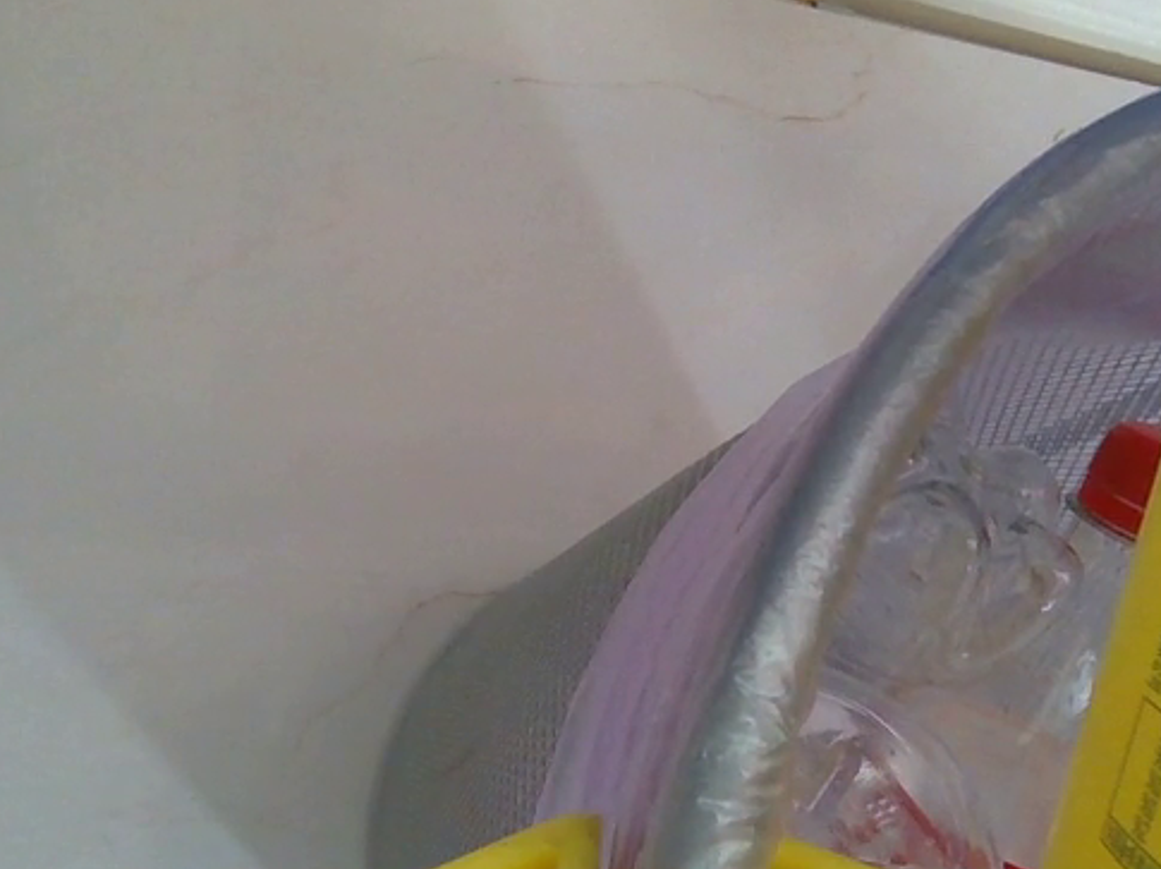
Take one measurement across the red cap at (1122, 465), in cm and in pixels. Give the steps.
Physical size ≈ 2.1 cm
Edge pixels: (1104, 526), (1135, 423)
Size in the image = √((1135 − 1104)² + (526 − 423)²) = 108 px
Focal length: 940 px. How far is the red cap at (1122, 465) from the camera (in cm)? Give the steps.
Depth = focal length × physical size / size in the image = 940 × 2.1 / 108 = 18.3 cm
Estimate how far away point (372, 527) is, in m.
0.34
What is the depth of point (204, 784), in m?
0.30
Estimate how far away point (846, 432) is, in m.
0.09
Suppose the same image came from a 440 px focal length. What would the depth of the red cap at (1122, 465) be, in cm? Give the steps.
Depth = focal length × physical size / size in the image = 440 × 2.1 / 108 = 8.6 cm
